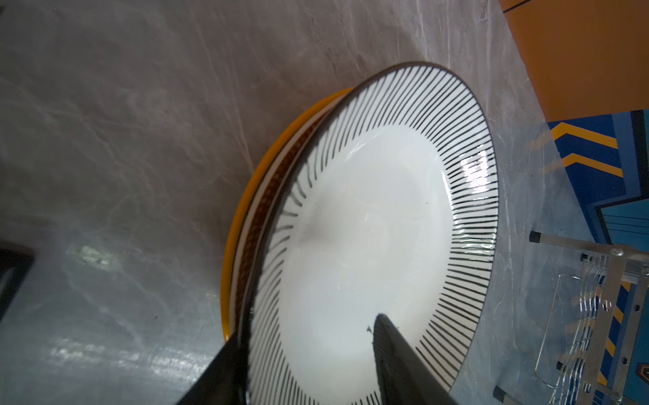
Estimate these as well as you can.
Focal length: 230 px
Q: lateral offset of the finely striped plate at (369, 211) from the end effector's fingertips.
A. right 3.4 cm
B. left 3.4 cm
A
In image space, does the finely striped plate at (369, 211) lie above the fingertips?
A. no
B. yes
B
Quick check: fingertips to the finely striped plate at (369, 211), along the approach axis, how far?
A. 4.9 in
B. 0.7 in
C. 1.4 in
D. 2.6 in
D
